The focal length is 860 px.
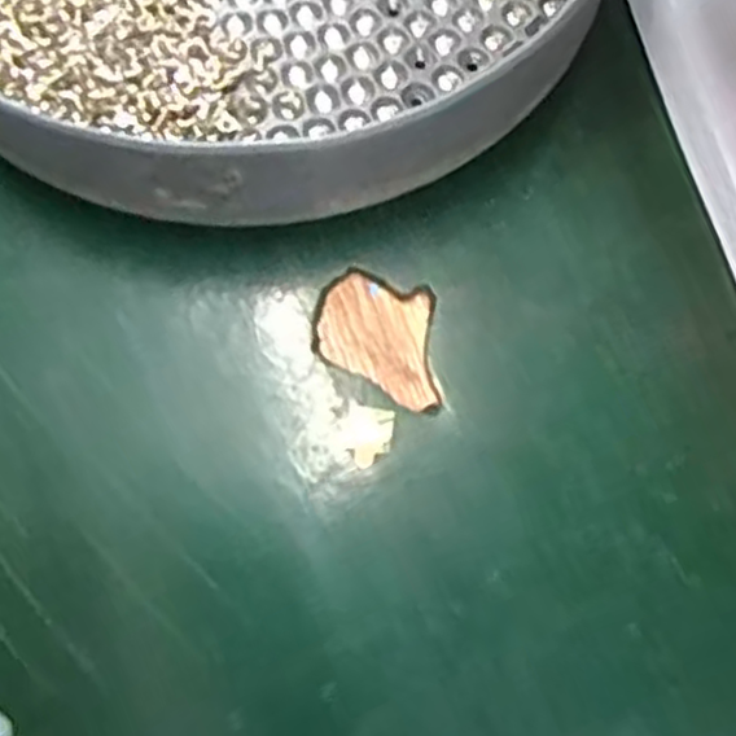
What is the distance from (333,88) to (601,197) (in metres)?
0.042

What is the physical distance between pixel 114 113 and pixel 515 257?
0.193 ft

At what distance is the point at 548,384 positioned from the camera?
119mm

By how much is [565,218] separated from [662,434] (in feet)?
0.116

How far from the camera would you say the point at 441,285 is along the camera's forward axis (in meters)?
0.125

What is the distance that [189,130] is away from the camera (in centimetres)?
12.3

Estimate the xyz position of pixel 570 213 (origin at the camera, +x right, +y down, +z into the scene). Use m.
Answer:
(0.030, -0.023, 0.130)

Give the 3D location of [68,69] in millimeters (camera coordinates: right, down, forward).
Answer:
(-41, -40, 124)

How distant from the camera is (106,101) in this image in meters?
0.123

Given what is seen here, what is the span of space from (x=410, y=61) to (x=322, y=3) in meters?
0.016

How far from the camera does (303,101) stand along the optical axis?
126 millimetres

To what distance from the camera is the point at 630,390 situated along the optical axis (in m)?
0.119

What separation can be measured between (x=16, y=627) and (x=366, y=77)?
8.8 centimetres

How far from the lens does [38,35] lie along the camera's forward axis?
0.125 m

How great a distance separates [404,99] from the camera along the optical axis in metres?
0.127

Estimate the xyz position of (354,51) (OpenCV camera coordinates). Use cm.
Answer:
(-0.2, -4.5, 12.9)

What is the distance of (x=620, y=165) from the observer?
5.21 inches

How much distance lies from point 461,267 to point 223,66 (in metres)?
0.044
